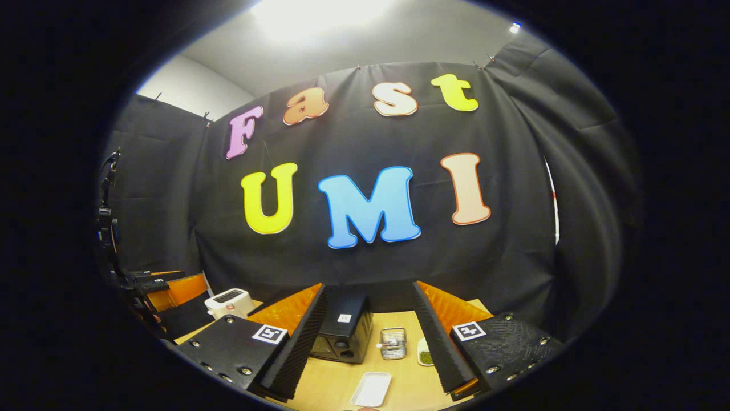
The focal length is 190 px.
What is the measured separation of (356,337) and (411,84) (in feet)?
3.536

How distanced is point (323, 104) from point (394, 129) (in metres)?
0.353

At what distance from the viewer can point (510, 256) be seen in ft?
1.777

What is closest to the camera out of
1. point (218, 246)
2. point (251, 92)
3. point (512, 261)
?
point (512, 261)

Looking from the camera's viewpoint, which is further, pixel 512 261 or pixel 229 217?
pixel 229 217

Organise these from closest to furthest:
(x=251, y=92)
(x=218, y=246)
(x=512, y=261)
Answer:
(x=512, y=261)
(x=218, y=246)
(x=251, y=92)

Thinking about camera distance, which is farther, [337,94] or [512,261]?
[337,94]

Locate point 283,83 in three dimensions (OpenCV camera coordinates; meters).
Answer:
(-0.952, -1.633, 1.445)

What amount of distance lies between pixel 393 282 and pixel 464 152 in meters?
0.619

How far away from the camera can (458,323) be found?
0.074m

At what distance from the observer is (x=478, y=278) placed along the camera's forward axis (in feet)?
1.876

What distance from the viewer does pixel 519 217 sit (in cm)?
53.1

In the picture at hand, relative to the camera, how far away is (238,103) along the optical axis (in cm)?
133.5

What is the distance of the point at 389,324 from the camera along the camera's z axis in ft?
1.774

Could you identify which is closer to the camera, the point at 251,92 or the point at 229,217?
the point at 229,217

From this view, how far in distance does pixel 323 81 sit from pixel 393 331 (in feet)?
4.034

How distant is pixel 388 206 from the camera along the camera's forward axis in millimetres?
637

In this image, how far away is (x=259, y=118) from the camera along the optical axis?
720 mm

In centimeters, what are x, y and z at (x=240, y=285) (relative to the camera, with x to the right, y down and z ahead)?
(-63.1, 43.1, 68.0)

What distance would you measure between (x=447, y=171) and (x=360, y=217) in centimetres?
37.3

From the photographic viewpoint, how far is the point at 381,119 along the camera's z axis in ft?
2.122

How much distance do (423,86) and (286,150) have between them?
70.2 cm

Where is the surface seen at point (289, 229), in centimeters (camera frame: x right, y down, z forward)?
(-30.7, 9.2, 67.6)
